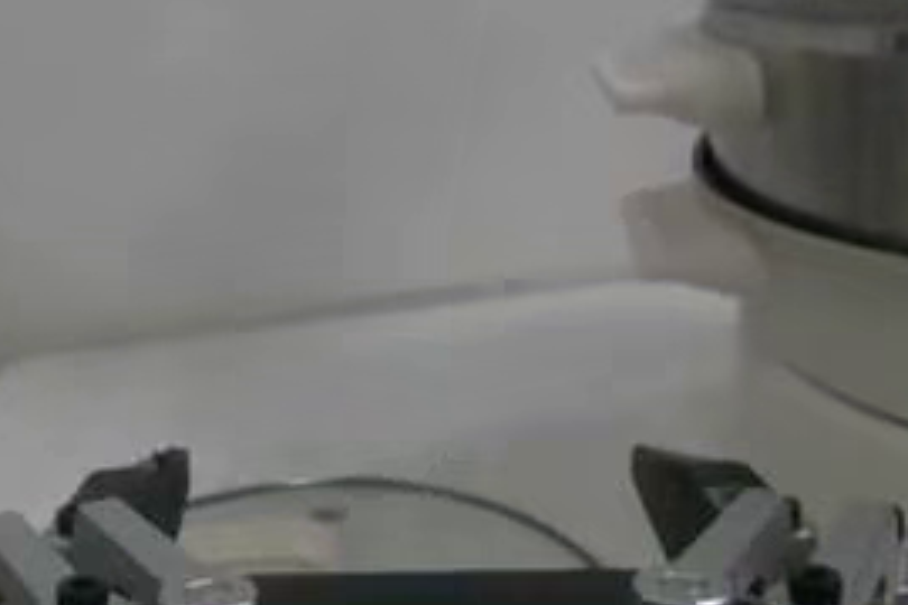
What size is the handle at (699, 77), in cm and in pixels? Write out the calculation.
Actual size ≈ 5.2 cm
Edge pixels: (596, 77), (761, 77)
Size in pixels = 761 − 596 = 165 px
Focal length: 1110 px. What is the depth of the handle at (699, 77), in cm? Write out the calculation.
Depth = focal length × actual size ÷ size in pixels = 1110 × 5.2 ÷ 165 = 35.0 cm
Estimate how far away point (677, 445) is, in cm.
51.1
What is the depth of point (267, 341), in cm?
70.3
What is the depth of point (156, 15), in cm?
68.7
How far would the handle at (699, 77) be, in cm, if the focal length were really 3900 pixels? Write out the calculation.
Depth = focal length × actual size ÷ size in pixels = 3900 × 5.2 ÷ 165 = 122.9 cm
